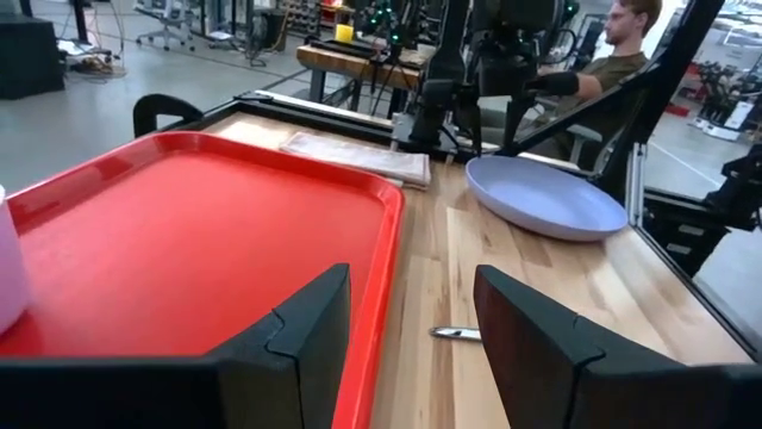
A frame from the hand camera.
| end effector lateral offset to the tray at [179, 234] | Left: 21.6 cm |
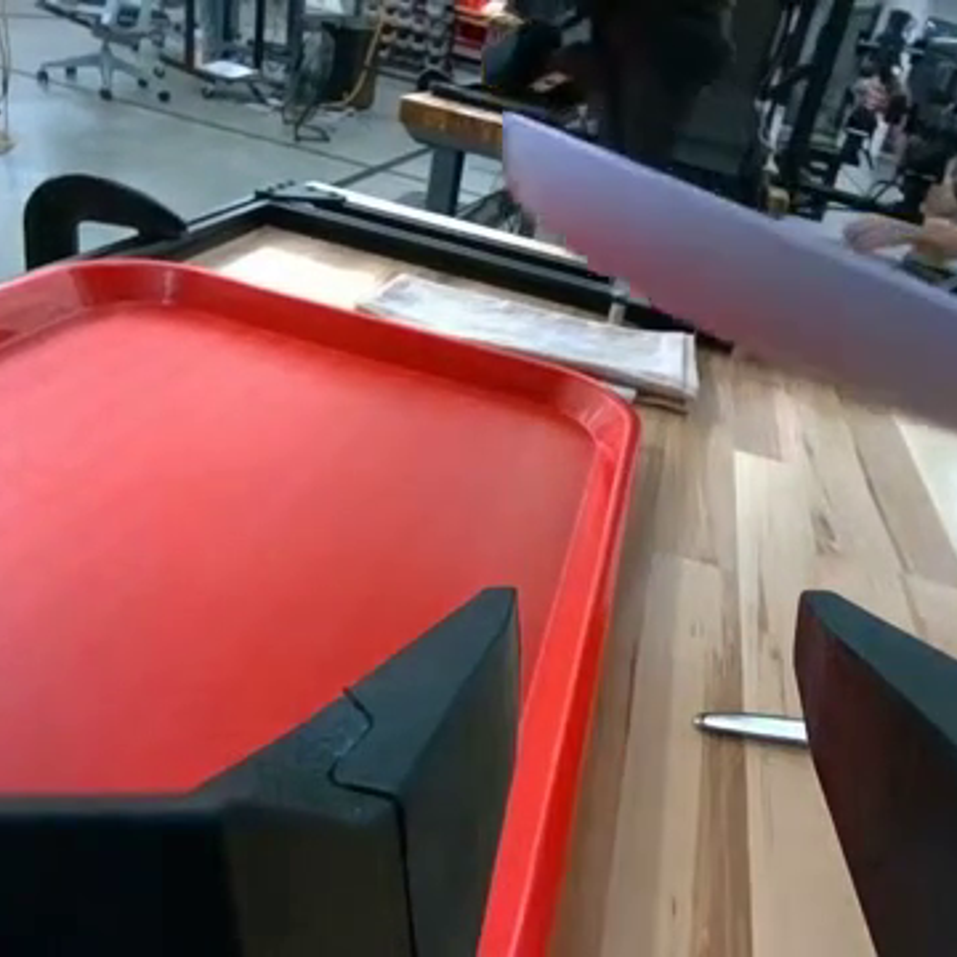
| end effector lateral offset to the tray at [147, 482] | Left: 20.8 cm |
